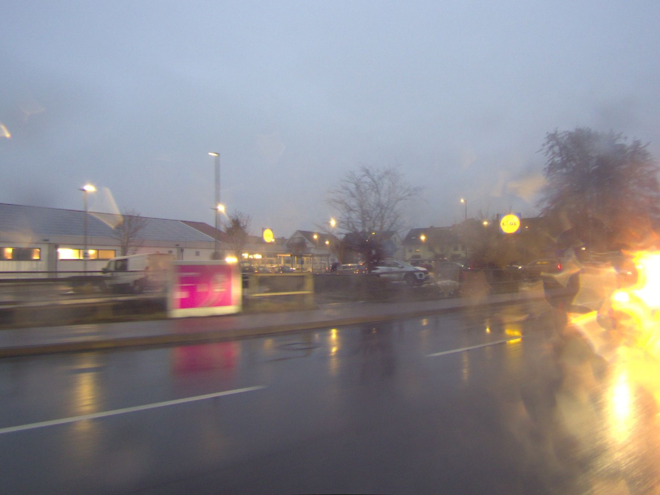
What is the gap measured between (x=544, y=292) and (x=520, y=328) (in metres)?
11.0

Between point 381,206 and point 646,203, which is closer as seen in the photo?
point 381,206

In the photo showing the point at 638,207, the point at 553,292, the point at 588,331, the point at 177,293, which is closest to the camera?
the point at 588,331

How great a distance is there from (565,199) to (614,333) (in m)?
43.0

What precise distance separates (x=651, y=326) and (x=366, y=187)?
603 inches

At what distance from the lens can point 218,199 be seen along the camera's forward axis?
1806cm

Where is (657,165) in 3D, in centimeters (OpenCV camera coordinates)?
(3813, -924, 4613)

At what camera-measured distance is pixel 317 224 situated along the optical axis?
899 inches

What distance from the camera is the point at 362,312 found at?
1086 centimetres

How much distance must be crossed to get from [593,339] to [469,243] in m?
27.5

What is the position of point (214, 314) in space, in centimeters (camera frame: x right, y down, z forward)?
(-303, 170, 1076)

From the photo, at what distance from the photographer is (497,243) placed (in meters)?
34.6

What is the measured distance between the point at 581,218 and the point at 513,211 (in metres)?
13.7

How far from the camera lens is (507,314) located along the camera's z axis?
20.3 metres

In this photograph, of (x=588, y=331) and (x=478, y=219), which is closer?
(x=588, y=331)

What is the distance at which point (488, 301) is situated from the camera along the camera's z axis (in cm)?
1463

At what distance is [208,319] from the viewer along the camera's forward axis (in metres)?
10.8

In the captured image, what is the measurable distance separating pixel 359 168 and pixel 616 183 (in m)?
35.5

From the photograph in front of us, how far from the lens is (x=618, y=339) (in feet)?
22.7

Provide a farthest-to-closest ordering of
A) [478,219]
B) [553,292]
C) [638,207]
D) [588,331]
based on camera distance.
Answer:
[638,207], [478,219], [553,292], [588,331]

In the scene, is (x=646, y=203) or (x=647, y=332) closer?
(x=647, y=332)

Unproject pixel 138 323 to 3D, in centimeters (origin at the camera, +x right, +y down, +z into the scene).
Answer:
(-423, 160, 912)

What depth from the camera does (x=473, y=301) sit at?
1404 centimetres
